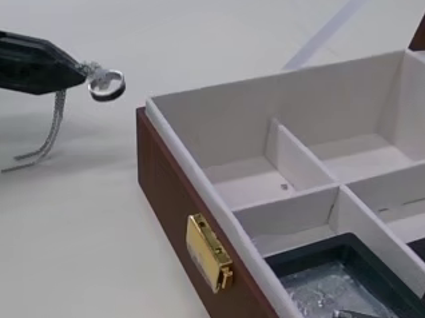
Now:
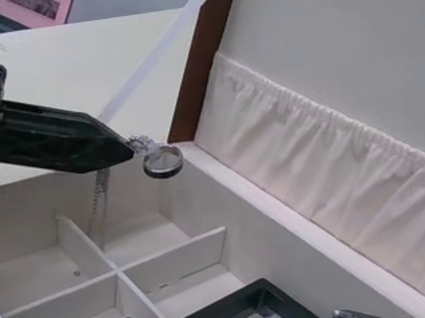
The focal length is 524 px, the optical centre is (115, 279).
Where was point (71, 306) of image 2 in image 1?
[284, 215]
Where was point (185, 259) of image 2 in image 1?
[415, 182]
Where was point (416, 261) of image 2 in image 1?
out of view
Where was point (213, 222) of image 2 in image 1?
out of view
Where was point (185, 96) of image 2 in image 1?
out of view
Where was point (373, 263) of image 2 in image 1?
out of view
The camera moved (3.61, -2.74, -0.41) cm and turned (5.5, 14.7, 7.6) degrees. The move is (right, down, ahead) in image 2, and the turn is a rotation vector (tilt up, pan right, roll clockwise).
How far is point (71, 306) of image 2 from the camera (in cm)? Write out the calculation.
In image 1: (284, 215)
Lens distortion: small
Corrected for the turn = (284, 215) rotated by (-5.5, -14.7, -7.6) degrees = (138, 256)
Shift in x = 138 - 71 = 67 px
Pixels from centre = 138 - 115 = 23 px
Depth = (focal length · move right - pixels from centre · move ahead) / shift = (524 · 3.61 - 23 · (-0.41)) / 67 = (1891.64 - (-9.43)) / 67 = 1901.07 / 67 = 28.4 cm
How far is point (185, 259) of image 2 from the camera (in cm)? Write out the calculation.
In image 1: (415, 182)
Lens distortion: too large to triangulate
Depth ≈ 31.4 cm
